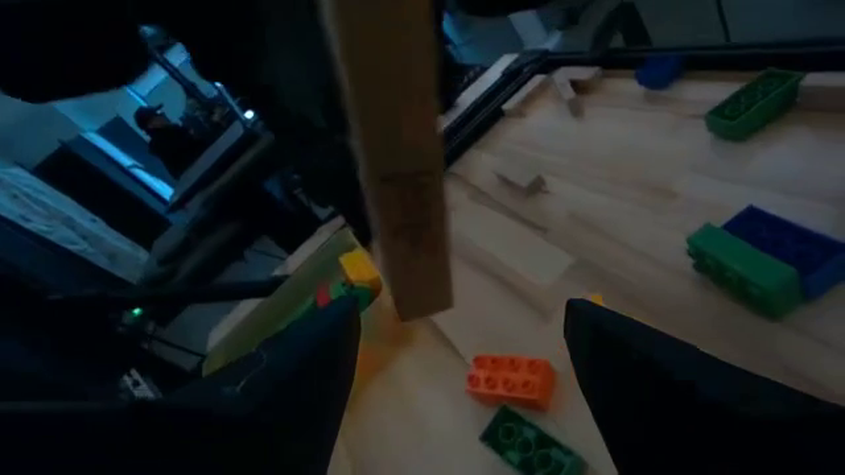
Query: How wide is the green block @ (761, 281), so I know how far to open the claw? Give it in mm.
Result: 32 millimetres
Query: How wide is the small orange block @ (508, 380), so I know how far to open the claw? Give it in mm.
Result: 34 millimetres
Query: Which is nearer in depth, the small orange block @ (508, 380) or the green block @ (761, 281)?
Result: the green block
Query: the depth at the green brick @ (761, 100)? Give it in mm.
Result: 353 millimetres
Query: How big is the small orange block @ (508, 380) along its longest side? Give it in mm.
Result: 65 millimetres
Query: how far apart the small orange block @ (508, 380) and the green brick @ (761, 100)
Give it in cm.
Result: 31.1 centimetres
